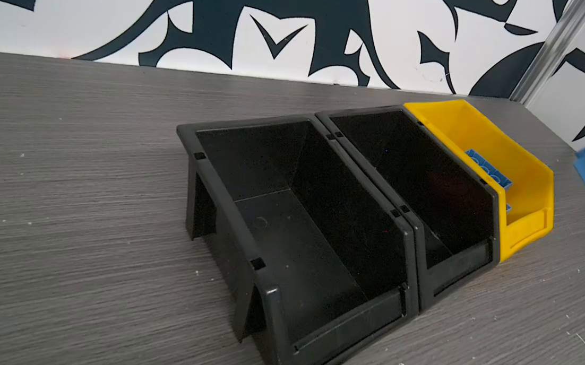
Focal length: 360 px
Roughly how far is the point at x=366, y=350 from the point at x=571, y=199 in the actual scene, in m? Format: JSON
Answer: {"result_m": 0.460}
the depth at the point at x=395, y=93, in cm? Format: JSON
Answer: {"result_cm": 64.8}
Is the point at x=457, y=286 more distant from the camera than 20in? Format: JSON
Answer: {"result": false}
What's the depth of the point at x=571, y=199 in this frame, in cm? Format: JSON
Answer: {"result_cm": 50.2}
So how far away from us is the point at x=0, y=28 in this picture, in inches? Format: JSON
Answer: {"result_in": 17.7}
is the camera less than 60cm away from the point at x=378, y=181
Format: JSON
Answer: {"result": true}
